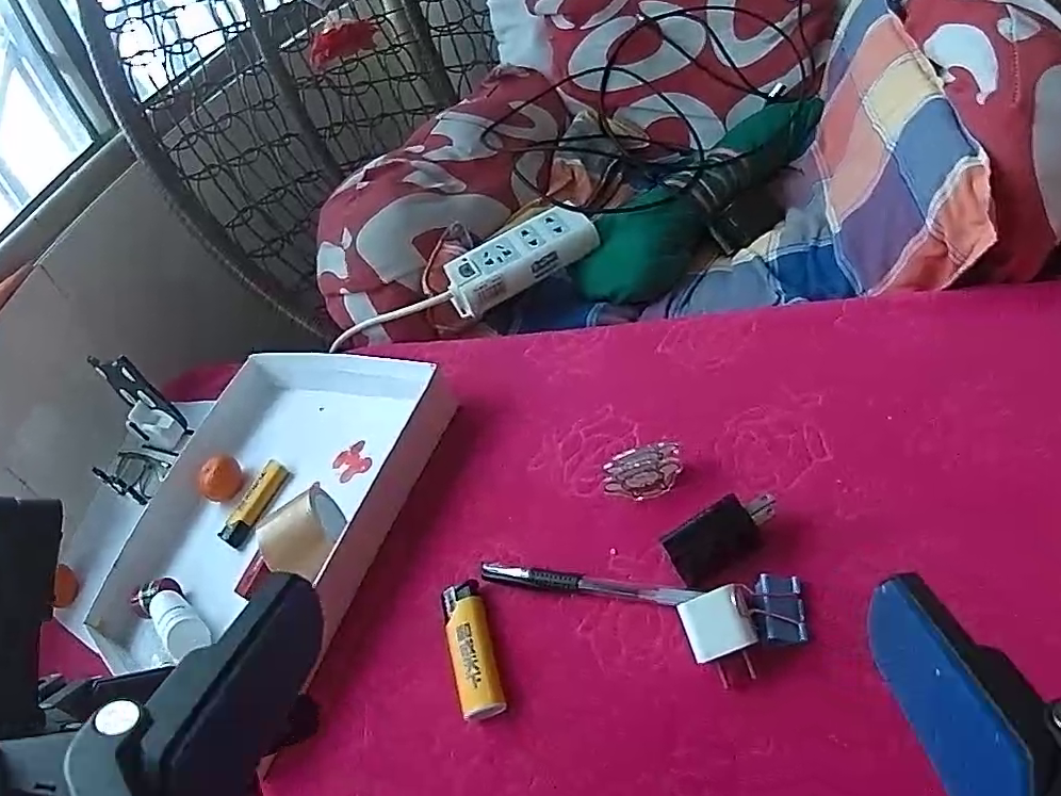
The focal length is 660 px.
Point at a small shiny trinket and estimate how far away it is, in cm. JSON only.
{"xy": [641, 471], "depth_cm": 34.7}
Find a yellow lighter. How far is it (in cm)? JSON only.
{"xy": [474, 655], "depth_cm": 31.6}
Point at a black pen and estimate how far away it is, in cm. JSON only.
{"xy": [575, 581], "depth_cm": 33.0}
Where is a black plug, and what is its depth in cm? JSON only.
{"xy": [714, 538], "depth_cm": 29.6}
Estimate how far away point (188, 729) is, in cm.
6.5
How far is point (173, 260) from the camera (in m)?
0.714
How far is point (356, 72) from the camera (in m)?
0.742
